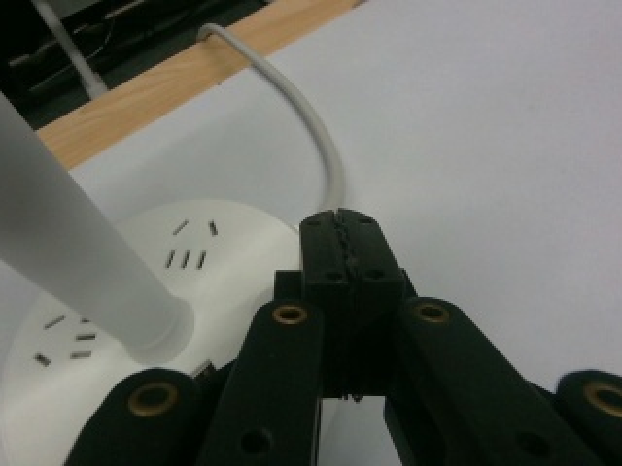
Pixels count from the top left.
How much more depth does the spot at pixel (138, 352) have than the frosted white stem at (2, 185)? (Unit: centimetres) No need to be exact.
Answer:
Just about 5 cm.
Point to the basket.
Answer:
I can't spot any basket.
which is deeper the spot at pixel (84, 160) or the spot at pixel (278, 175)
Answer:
the spot at pixel (84, 160)
